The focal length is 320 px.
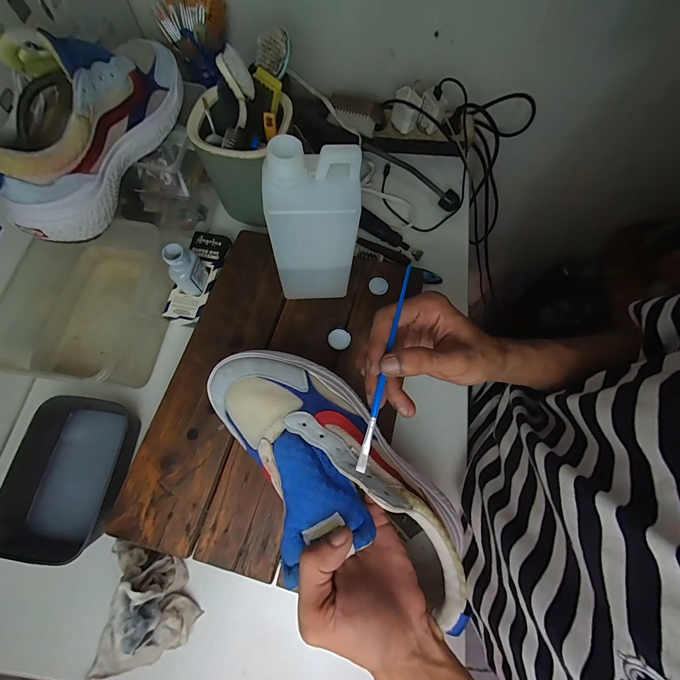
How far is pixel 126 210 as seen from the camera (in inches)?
20.45

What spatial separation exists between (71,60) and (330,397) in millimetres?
412

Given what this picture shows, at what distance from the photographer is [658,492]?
195 millimetres

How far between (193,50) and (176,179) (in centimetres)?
20.8

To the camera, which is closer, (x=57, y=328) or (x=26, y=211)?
(x=26, y=211)

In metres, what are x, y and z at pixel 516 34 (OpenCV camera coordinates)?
(0.273, -0.472, 0.496)

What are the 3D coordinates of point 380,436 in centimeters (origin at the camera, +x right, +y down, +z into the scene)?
(4.0, 9.7, 32.1)

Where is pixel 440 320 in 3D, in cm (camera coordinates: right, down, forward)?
(8.2, -1.6, 26.2)

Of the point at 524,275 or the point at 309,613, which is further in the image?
the point at 524,275

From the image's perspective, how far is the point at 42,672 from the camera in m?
0.354

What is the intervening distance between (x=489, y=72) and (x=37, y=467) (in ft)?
3.094

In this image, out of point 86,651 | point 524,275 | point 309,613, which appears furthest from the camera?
point 524,275

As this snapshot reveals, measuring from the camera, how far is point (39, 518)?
14.35 inches

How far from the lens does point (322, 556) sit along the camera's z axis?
0.214 m

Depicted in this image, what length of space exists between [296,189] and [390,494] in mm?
260

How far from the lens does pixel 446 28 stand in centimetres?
49.5

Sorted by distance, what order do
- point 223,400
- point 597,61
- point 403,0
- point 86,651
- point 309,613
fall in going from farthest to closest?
point 597,61, point 403,0, point 86,651, point 223,400, point 309,613

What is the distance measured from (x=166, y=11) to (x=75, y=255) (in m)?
0.423

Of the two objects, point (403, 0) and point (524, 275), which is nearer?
point (403, 0)

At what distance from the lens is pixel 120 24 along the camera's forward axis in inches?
19.75

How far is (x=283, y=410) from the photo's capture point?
0.286 m

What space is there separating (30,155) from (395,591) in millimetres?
497

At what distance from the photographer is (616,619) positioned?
0.178m
